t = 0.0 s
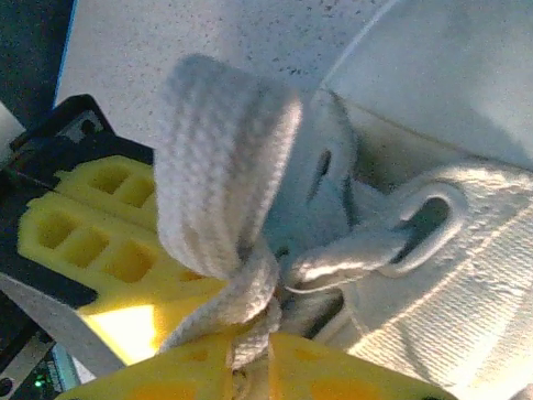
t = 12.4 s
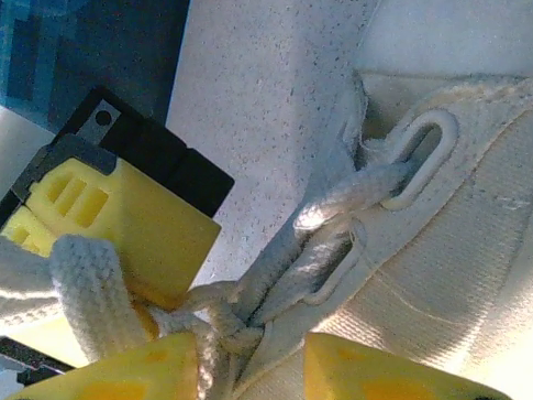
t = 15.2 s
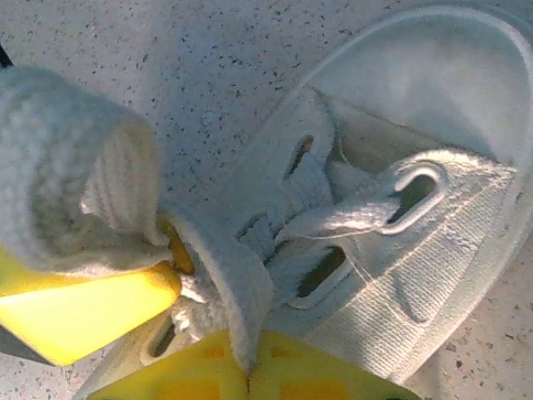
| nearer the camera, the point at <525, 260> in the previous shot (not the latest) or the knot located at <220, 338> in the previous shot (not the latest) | the point at <525, 260> in the previous shot (not the latest) |
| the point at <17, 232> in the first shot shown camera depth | 4.1 in |
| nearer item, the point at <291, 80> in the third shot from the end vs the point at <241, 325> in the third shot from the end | the point at <241, 325> in the third shot from the end |
